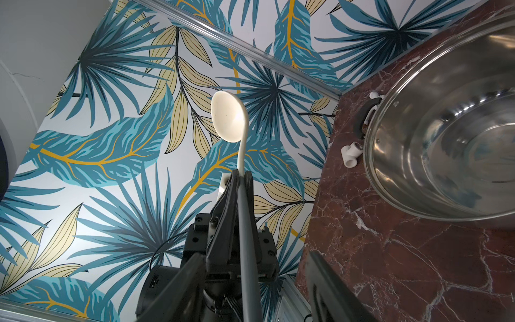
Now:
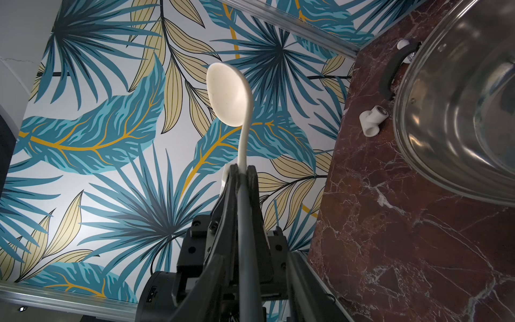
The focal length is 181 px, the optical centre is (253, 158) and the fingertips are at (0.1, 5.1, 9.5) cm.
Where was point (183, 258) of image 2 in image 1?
[188, 245]
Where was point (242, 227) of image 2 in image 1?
[242, 215]
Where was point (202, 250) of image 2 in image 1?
[204, 239]
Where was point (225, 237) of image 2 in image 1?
[226, 223]
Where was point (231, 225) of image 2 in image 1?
[232, 215]
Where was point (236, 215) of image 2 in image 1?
[236, 206]
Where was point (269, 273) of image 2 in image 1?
[259, 256]
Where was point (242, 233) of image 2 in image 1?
[242, 219]
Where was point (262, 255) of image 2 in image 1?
[256, 241]
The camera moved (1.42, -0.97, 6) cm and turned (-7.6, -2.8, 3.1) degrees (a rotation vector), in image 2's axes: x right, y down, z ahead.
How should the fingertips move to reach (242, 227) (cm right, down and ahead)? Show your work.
In image 1: (242, 215)
Lens distortion: small
Without the rotation = (242, 215) rotated by (7.6, 2.8, -3.1) degrees = (253, 190)
Parallax in y = 190 − 227 = -37 px
Pixels from centre = 190 − 158 = 32 px
Depth = (focal length × move down − pixels from centre × move ahead) ÷ parallax = (181 × (-0.97) − 32 × 6) ÷ (-37) = (-175.57 − 192) ÷ (-37) = -367.57 ÷ (-37) = 9.9 cm
Right of the camera ≈ -0.6 cm
Down from the camera ≈ 3.6 cm
From the fingertips = (right, down, depth) − fingertips = (-0.6, 3.6, 9.9) − (0.1, 5.1, 9.5) = (-0.7, -1.5, 0.4) cm
Would closing now pinch that exact spot? maybe
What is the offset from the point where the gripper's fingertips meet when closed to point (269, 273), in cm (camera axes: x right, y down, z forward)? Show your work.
In image 1: (259, 256)
Lens distortion: small
Without the rotation = (259, 256) rotated by (7.6, 2.8, -3.1) degrees = (272, 226)
Parallax in y = 226 − 273 = -47 px
Pixels from centre = 226 − 158 = 68 px
Depth = (focal length × move down − pixels from centre × move ahead) ÷ parallax = (181 × (-0.97) − 68 × 6) ÷ (-47) = (-175.57 − 408) ÷ (-47) = -583.57 ÷ (-47) = 12.4 cm
Right of the camera ≈ 1.2 cm
Down from the camera ≈ 7.3 cm
From the fingertips = (right, down, depth) − fingertips = (1.2, 7.3, 12.4) − (0.1, 5.1, 9.5) = (1.1, 2.2, 2.9) cm
Would closing now pinch that exact spot? no
